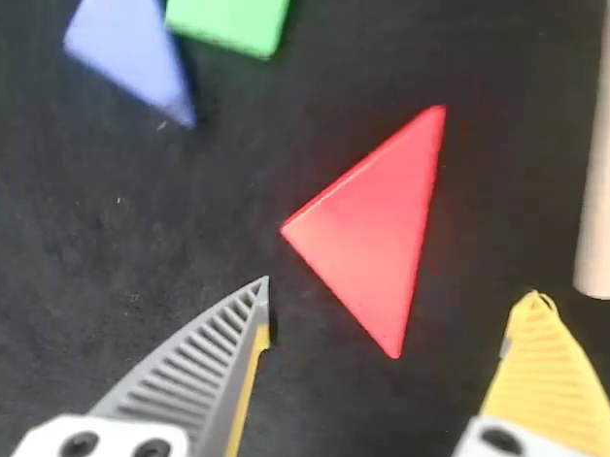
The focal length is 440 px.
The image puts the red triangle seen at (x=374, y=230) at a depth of 0.16 meters.
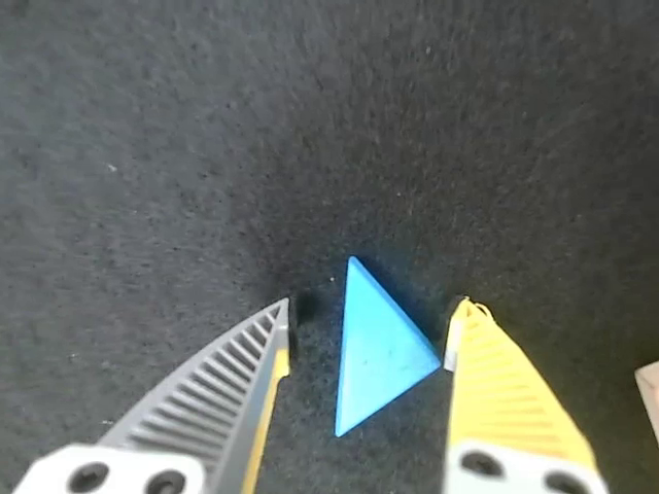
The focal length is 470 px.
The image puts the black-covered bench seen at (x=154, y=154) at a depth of 0.10 meters.
